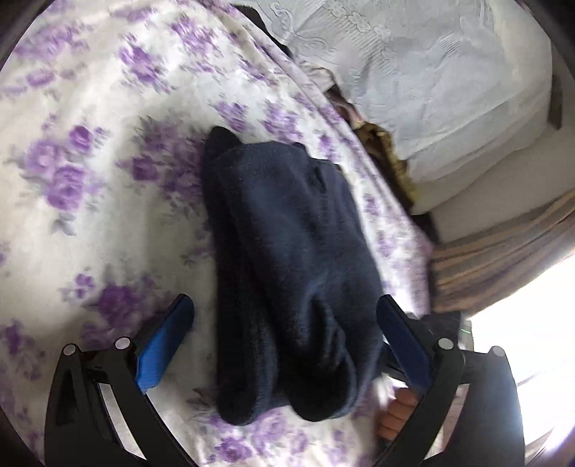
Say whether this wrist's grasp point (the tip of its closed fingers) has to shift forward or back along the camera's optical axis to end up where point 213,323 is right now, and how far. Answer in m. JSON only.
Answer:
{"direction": "back", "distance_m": 0.026}

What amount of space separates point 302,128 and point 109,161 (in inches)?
9.64

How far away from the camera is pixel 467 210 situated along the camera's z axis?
2.377ft

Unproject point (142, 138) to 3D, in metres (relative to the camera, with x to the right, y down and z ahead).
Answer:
(-0.082, -0.056, 0.099)

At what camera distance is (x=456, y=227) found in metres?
0.764

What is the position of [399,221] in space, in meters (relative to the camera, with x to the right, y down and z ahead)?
(0.283, -0.037, 0.493)

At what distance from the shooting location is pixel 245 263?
0.108m

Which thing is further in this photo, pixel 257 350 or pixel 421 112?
pixel 421 112

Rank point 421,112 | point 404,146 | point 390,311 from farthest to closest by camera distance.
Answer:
point 404,146 > point 421,112 > point 390,311

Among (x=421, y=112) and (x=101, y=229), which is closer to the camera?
(x=101, y=229)

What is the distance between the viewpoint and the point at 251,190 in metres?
0.104

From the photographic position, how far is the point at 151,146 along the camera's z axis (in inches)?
4.10

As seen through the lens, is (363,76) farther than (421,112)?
No

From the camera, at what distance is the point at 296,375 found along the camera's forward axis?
94 mm

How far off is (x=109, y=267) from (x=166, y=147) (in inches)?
3.13

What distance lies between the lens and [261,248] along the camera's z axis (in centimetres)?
10.0

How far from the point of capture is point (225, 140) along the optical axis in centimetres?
14.2

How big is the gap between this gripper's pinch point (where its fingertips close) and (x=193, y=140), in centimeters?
11.8

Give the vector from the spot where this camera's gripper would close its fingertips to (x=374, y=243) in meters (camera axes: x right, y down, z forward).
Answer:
(0.172, -0.021, 0.269)

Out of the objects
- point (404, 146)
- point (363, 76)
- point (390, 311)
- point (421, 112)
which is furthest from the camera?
point (404, 146)

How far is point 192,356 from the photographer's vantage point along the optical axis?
8.8 centimetres

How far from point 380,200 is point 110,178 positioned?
0.455 metres

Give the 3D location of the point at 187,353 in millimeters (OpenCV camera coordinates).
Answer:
(-46, 56, 87)

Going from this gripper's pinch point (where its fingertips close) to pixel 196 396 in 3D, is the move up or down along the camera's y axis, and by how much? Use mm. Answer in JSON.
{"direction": "down", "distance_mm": 42}

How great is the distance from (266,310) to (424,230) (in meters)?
1.031

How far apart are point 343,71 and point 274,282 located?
1.562 ft

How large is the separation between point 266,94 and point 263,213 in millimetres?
201
